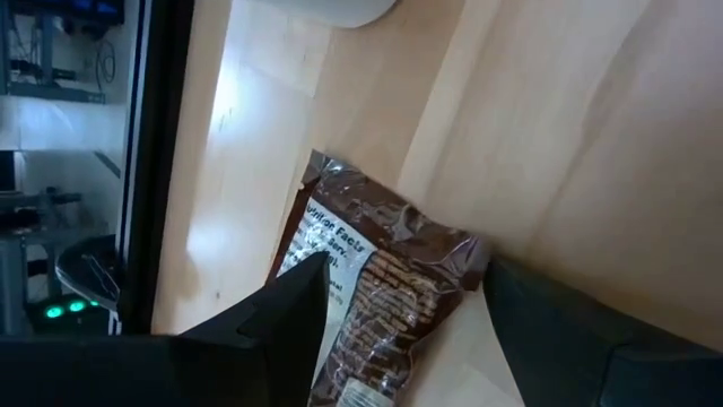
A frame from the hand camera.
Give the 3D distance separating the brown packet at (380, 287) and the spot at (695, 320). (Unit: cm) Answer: 7.9 cm
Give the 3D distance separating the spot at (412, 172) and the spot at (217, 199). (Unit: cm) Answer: 11.7 cm
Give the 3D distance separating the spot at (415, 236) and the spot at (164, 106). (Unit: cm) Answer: 16.4 cm
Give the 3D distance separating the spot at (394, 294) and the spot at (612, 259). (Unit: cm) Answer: 6.1 cm
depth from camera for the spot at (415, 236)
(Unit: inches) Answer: 4.6 in
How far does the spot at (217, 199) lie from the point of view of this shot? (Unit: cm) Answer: 19.0 cm
